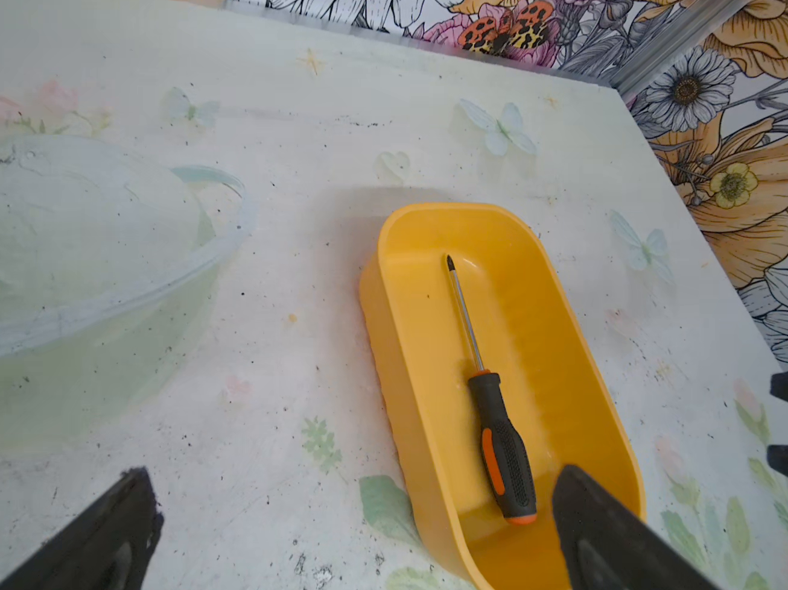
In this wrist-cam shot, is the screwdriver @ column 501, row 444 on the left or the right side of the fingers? Right
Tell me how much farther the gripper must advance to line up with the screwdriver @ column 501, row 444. 6.0 inches
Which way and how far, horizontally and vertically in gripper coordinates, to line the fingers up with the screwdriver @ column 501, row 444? Right by 4.1 inches; down by 6.3 inches
